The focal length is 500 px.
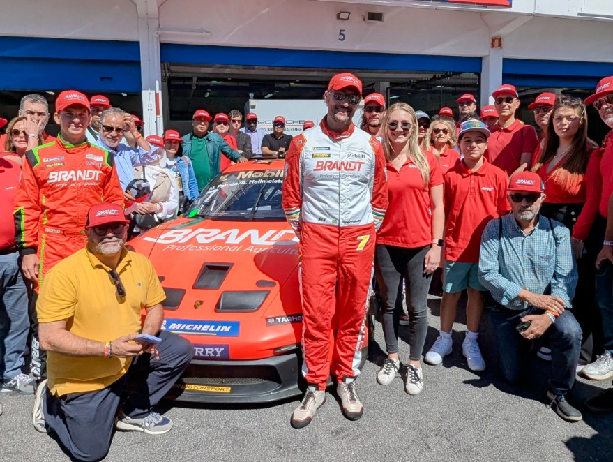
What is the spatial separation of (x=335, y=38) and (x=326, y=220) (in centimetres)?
826

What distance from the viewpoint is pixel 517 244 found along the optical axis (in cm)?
341

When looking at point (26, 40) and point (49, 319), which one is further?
point (26, 40)

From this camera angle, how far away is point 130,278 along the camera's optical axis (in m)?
2.91

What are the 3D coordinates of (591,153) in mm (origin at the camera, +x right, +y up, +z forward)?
(2130, 583, 3641)

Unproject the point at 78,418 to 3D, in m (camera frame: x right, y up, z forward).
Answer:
(-1.22, -0.99, 2.84)

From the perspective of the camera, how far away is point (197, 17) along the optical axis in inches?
372

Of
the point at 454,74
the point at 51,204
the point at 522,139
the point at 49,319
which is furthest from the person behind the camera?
the point at 454,74

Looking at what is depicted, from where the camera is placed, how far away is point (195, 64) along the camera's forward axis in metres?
9.91

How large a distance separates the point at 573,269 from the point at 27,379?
12.8 ft

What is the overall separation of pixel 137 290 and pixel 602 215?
3.12 metres

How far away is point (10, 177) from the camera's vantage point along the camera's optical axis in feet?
11.7

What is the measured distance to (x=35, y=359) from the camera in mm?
3759

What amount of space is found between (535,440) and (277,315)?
1.65m

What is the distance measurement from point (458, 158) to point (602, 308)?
1575mm

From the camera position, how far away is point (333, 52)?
10.4 m

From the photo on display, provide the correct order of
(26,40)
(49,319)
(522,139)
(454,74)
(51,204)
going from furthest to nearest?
(454,74) → (26,40) → (522,139) → (51,204) → (49,319)

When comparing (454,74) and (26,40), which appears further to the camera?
(454,74)

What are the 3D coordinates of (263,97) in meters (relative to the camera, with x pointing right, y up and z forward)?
(-1.59, 4.99, 18.13)

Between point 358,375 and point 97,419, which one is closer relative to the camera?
point 97,419

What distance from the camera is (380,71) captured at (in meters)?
11.2

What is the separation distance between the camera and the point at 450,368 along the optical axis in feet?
12.9

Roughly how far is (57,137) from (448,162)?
328 centimetres
